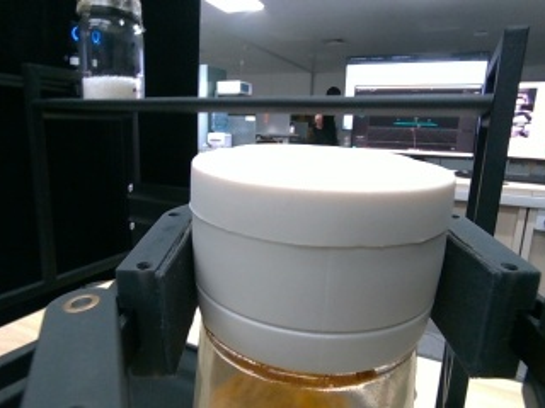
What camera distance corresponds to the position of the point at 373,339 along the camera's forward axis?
71mm

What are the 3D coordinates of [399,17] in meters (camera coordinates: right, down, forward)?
(1.413, -2.079, 4.103)

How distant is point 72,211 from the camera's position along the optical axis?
56.48 inches

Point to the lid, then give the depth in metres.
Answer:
(322, 247), 0.064 metres

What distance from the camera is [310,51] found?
5.338m

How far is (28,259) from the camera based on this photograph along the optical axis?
127.1 centimetres

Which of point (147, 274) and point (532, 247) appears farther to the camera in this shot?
point (532, 247)

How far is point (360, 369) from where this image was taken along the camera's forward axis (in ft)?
0.237

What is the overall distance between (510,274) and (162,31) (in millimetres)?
1511

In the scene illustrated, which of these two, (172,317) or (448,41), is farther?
(448,41)

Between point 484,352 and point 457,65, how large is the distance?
4.038 meters

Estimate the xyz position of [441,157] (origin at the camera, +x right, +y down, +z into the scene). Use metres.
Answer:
(0.846, -0.234, 1.841)

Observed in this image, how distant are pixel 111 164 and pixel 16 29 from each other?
539 millimetres

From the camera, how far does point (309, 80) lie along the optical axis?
5898mm

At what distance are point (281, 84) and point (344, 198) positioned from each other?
6.020 meters

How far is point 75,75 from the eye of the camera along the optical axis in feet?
1.180

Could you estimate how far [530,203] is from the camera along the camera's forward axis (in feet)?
4.185

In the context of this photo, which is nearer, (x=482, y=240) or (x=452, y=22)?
(x=482, y=240)
